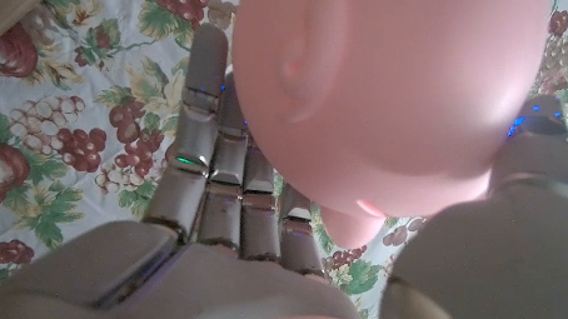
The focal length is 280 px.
camera range to the spot at pixel x=99, y=48 (cm): 39.4
the spot at pixel x=74, y=54 z-depth (cm): 39.0
the spot at pixel x=327, y=237 range from camera (cm): 49.6
